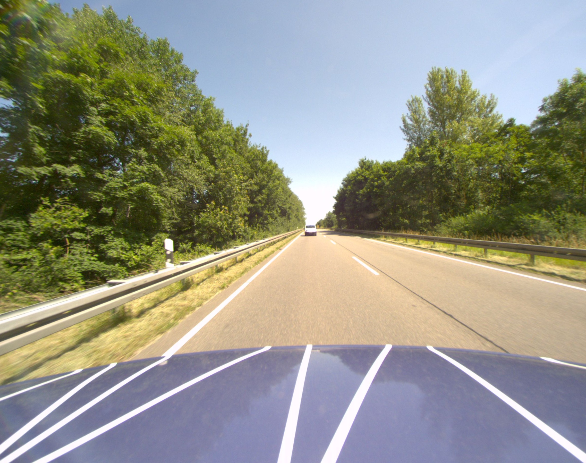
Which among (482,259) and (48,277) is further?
(482,259)

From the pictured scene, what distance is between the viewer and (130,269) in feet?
33.6

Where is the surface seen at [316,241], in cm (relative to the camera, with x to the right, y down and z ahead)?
(248, 102, 2351)

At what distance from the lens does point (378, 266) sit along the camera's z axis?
29.0 feet

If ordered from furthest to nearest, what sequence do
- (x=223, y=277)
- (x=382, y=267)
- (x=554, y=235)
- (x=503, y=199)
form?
(x=503, y=199)
(x=554, y=235)
(x=382, y=267)
(x=223, y=277)

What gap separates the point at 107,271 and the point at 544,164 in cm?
2622

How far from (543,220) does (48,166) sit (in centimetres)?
2172

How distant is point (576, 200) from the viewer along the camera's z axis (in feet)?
41.4

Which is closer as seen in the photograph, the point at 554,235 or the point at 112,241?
the point at 112,241

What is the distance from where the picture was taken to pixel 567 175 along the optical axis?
13655mm

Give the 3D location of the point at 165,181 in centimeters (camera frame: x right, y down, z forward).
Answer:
(-767, -306, 1484)

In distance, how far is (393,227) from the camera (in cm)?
2952

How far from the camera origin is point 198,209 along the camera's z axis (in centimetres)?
2280

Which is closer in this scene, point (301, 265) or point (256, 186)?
point (301, 265)

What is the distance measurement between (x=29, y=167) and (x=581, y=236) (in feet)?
72.1

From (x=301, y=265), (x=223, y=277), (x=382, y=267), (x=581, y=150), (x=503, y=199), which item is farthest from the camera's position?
(x=503, y=199)

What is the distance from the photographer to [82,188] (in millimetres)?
9555

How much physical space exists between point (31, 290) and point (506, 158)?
29.2m

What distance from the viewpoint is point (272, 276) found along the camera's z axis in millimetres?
7969

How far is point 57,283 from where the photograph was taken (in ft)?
27.2

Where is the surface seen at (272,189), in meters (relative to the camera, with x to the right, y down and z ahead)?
(-2.51, -5.31, 29.98)

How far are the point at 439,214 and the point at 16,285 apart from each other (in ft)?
86.4

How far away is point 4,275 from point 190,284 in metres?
5.22
